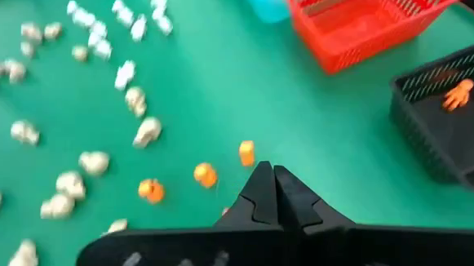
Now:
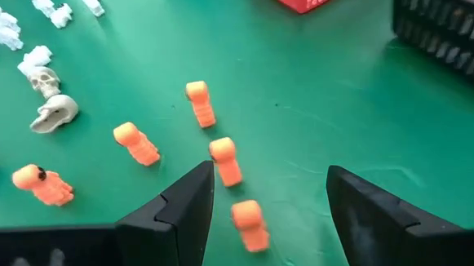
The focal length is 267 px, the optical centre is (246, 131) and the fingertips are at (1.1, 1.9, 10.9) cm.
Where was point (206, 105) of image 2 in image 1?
[251, 156]
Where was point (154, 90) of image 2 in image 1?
[214, 123]
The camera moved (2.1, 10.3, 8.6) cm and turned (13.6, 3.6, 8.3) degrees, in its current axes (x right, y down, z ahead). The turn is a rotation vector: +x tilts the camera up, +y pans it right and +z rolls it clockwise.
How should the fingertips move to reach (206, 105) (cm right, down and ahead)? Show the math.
Same point in image 1: (251, 156)
Lens distortion: small
Corrected for the turn = (251, 156) rotated by (-13.6, -3.6, -8.3) degrees = (243, 223)
Shift in y = 223 - 105 = 118 px
Pixels from centre = 223 - 131 = 92 px
Depth = (focal length · move down - pixels from centre · move ahead) / shift = (267 · 10.3 - 92 · 8.6) / 118 = (2750.1 - 791.2) / 118 = 1958.9 / 118 = 16.6 cm
Right of the camera = (x - centre x) · depth / focal length = (206 - 246) · 16.6 / 267 = -2.5 cm
Down from the camera = (y - centre y) · depth / focal length = (105 - 131) · 16.6 / 267 = -1.6 cm
From the fingertips = (right, down, depth) - fingertips = (-2.5, -1.6, 16.6) - (1.1, 1.9, 10.9) = (-3.6, -3.5, 5.7) cm
Between the fingers? no
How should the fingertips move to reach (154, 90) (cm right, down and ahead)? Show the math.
Same point in image 1: (214, 123)
Lens distortion: small
Corrected for the turn = (214, 123) rotated by (-13.6, -3.6, -8.3) degrees = (200, 193)
Shift in y = 193 - 90 = 103 px
Pixels from centre = 193 - 131 = 62 px
Depth = (focal length · move down - pixels from centre · move ahead) / shift = (267 · 10.3 - 62 · 8.6) / 103 = (2750.1 - 533.2) / 103 = 2216.9 / 103 = 21.5 cm
Right of the camera = (x - centre x) · depth / focal length = (154 - 246) · 21.5 / 267 = -7.4 cm
Down from the camera = (y - centre y) · depth / focal length = (90 - 131) · 21.5 / 267 = -3.3 cm
From the fingertips = (right, down, depth) - fingertips = (-7.4, -3.3, 21.5) - (1.1, 1.9, 10.9) = (-8.5, -5.2, 10.6) cm
Between the fingers? no
